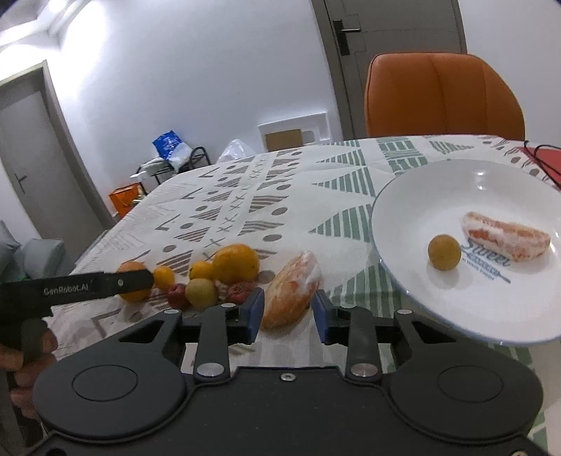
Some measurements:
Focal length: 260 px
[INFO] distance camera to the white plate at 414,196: 21.5 cm.
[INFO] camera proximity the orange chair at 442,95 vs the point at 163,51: The orange chair at 442,95.
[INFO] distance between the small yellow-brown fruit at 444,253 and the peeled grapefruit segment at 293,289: 11.0 cm.
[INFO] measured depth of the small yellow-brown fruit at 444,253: 15.9 cm.
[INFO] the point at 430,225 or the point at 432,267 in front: The point at 432,267.
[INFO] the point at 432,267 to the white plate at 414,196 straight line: 7.1 cm.
